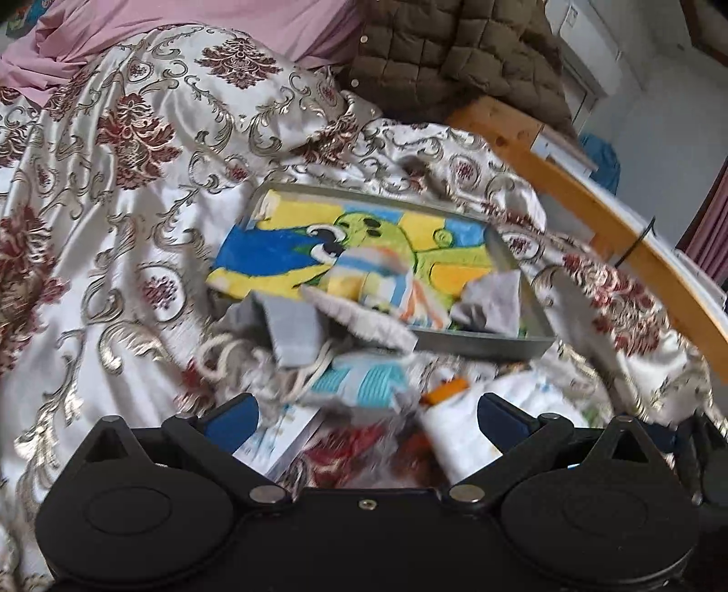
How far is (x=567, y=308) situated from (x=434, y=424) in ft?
1.095

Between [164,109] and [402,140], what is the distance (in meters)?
0.511

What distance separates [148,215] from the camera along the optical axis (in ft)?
1.088

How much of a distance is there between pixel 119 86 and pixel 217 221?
0.333m

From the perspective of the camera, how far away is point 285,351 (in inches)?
7.99

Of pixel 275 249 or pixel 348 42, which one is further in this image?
pixel 348 42

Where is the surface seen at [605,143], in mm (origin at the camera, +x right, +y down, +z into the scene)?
(1757, -1253, 1825)

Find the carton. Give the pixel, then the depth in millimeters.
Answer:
(285,446), 204 millimeters

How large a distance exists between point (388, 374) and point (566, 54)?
205.6 centimetres

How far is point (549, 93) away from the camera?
701mm

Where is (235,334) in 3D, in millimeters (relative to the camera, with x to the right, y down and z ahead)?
(-90, 15, 217)

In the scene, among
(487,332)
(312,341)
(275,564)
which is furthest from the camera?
(487,332)

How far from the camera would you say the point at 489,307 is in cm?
35.4

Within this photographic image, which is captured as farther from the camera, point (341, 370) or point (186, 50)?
point (186, 50)

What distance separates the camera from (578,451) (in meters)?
0.079

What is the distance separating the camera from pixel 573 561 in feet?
0.115

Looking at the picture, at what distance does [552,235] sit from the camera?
529 millimetres

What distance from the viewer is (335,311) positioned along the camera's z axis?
0.812 ft
